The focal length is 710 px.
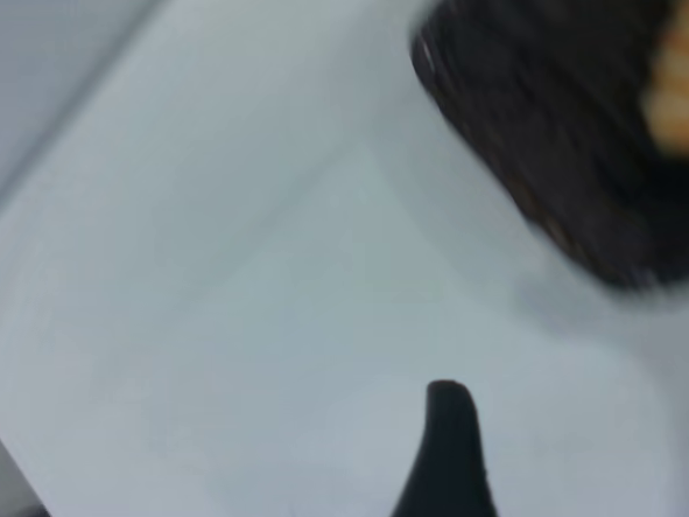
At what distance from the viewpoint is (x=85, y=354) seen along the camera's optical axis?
2.013 feet

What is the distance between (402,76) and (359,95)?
0.108ft

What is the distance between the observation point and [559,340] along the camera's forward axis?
0.453 meters

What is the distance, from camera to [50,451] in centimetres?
63.8

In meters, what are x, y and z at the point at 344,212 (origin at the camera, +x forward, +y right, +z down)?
(0.506, 0.000, -0.032)

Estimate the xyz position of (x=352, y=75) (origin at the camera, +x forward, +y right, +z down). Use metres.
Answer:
(0.495, 0.006, -0.126)

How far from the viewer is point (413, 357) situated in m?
0.494

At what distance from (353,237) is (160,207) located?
16.8cm

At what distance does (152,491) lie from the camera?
23.48 inches

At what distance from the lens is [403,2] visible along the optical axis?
476 millimetres

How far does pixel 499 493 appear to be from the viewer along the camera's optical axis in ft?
1.565

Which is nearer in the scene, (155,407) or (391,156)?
(391,156)

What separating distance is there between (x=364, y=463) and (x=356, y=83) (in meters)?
0.270

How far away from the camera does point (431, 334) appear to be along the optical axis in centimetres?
48.7

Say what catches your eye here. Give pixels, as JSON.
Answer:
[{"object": "basket", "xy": [540, 158]}]

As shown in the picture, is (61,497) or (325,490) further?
(61,497)

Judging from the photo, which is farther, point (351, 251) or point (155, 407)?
point (155, 407)

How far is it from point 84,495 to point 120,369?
0.123 m
